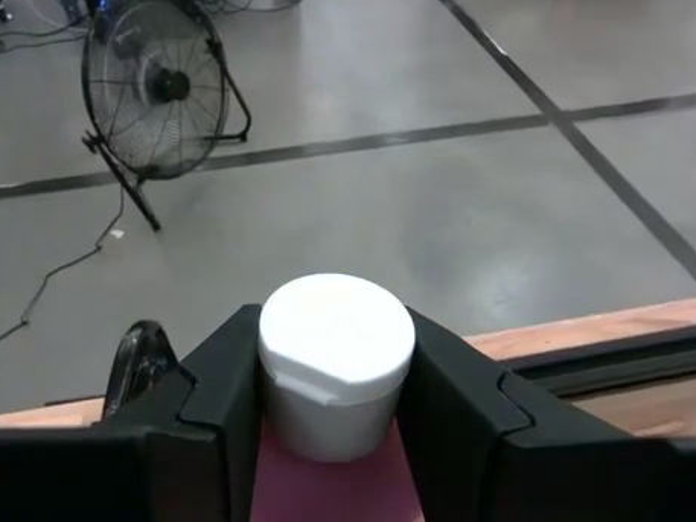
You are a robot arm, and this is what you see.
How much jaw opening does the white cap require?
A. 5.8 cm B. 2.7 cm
B
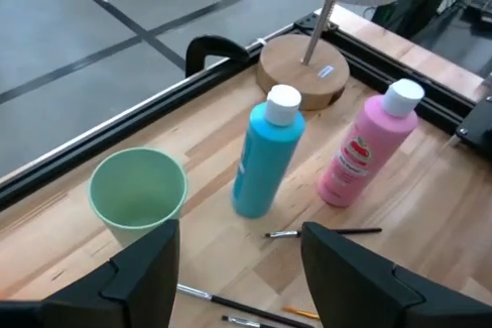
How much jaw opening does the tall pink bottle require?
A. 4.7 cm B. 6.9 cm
A
